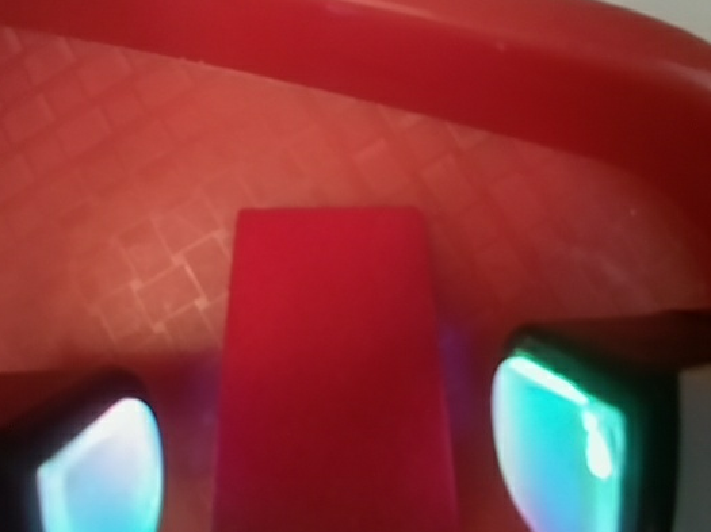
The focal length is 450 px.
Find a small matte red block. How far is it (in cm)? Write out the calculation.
Position in the image: (335, 443)
Edge pixels: (222, 379), (442, 379)
Apparent span = 442 - 222 = 220 px
Physical span ~ 3.0 cm
Distance = focal length * physical span / apparent span = 450 * 3.0 / 220 = 6.1 cm
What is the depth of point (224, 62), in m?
0.08
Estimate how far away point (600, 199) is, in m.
0.08
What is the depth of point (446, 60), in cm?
6.8
